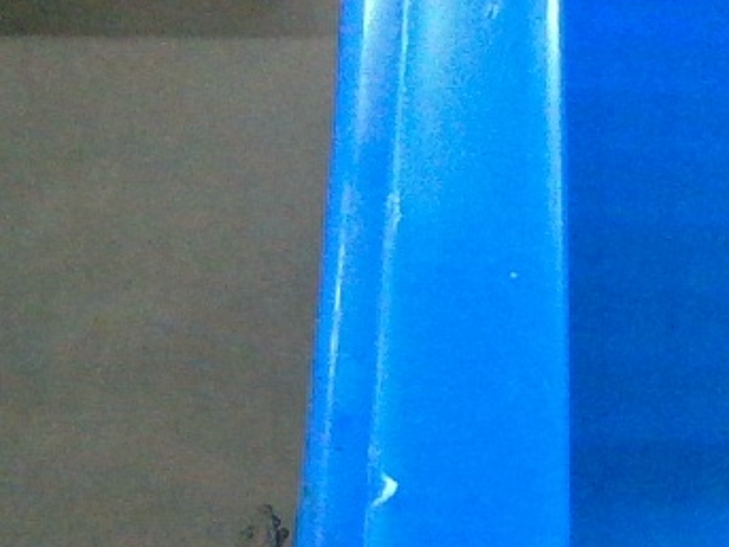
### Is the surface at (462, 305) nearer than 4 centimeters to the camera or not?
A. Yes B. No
B

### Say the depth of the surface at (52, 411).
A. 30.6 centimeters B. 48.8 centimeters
B

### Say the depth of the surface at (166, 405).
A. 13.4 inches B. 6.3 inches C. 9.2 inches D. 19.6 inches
D

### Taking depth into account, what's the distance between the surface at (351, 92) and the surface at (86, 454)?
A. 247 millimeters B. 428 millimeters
B

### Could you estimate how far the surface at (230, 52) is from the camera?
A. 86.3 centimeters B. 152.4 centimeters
A

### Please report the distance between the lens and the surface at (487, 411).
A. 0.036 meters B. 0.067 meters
B

